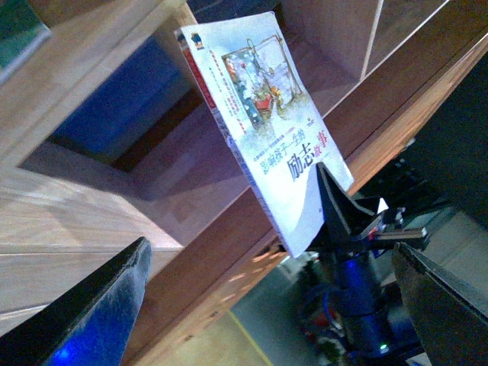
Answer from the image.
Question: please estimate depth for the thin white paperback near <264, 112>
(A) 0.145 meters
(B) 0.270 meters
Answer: (B)

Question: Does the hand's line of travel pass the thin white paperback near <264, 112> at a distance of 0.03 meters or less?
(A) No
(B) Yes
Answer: (B)

